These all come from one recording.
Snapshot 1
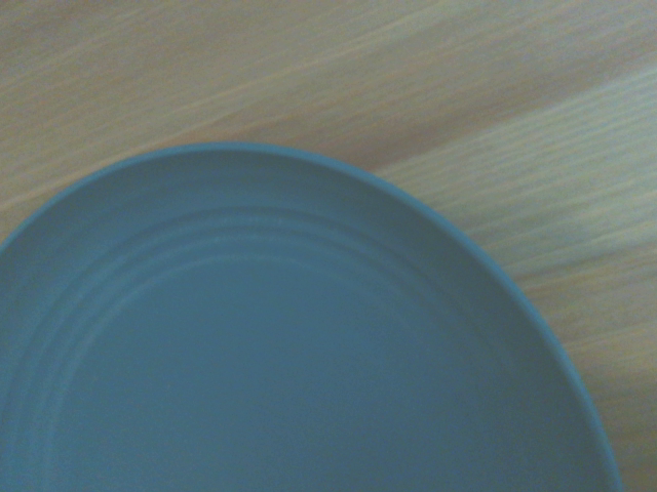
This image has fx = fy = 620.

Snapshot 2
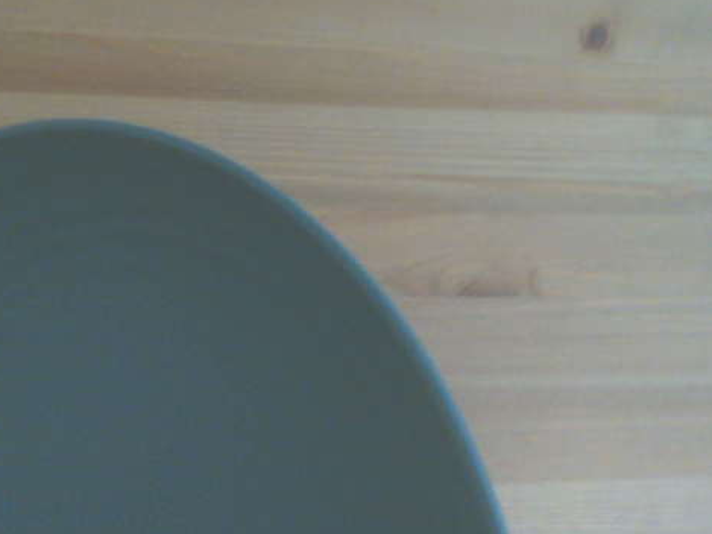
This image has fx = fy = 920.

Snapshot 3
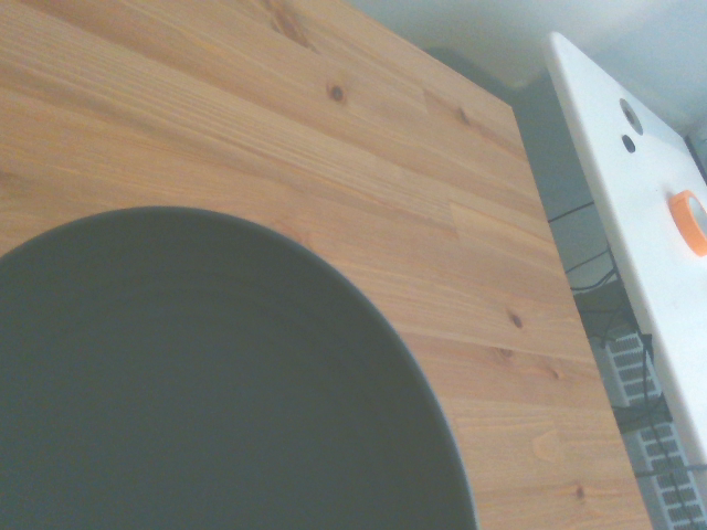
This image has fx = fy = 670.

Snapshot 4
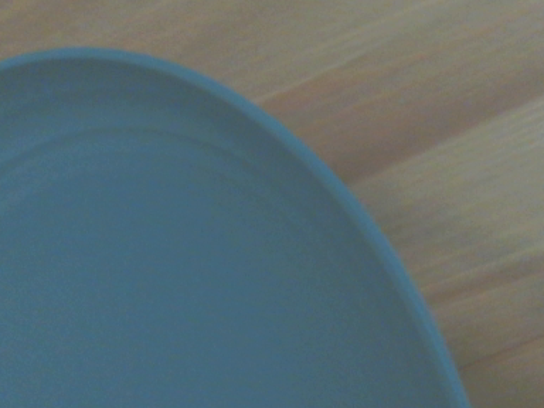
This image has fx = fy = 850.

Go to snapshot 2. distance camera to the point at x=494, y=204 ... 0.502 m
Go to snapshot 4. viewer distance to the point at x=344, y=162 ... 0.266 m
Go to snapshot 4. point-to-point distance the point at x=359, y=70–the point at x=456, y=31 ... 0.032 m
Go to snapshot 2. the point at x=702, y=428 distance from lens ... 0.496 m
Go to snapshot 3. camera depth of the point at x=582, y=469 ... 0.550 m
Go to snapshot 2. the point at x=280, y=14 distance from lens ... 0.502 m
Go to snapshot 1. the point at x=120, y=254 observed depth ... 0.194 m
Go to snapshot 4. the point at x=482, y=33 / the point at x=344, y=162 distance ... 0.057 m
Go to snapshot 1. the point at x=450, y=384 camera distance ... 0.161 m
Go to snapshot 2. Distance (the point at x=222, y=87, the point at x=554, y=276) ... 0.204 m
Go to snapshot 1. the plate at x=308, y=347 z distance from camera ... 0.175 m
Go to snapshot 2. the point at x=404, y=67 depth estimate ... 0.511 m
